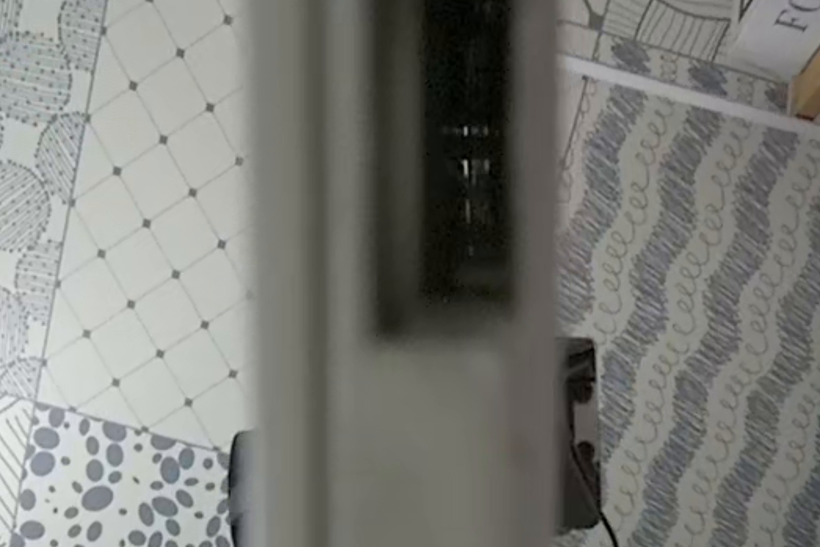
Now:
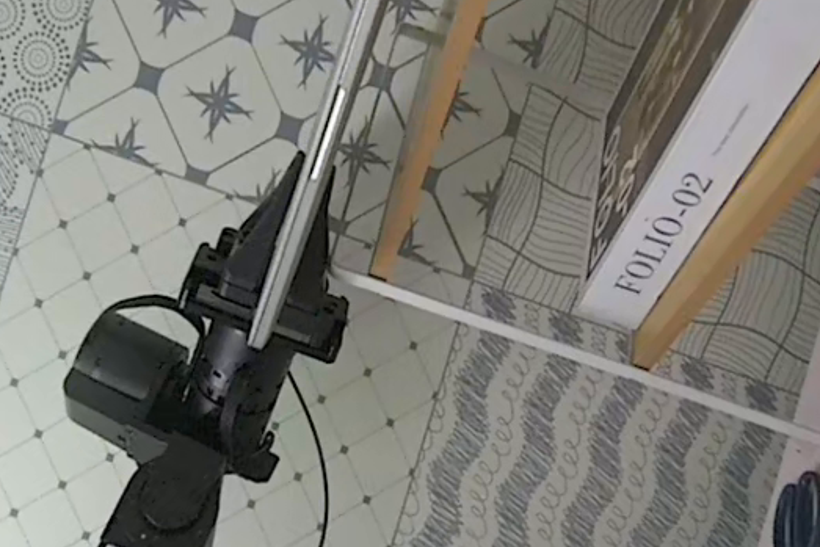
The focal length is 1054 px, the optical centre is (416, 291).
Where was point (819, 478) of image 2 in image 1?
out of view
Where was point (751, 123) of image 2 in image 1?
out of view
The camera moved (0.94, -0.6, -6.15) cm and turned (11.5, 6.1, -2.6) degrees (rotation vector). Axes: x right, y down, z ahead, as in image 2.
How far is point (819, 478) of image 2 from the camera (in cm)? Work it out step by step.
In image 1: out of view, so can't triangulate
Depth ≈ 70.7 cm
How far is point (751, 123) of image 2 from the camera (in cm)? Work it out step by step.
In image 1: out of view, so can't triangulate
Depth ≈ 52.2 cm
